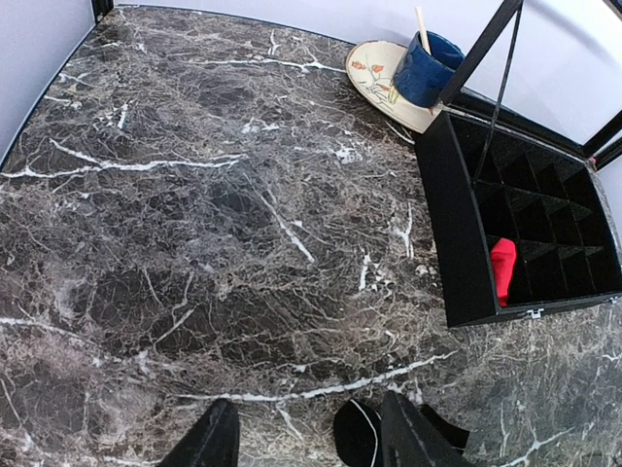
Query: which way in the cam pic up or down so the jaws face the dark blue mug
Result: up
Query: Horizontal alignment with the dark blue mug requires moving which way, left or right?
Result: right
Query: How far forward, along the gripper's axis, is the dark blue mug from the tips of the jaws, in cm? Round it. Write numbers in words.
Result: thirty-eight centimetres
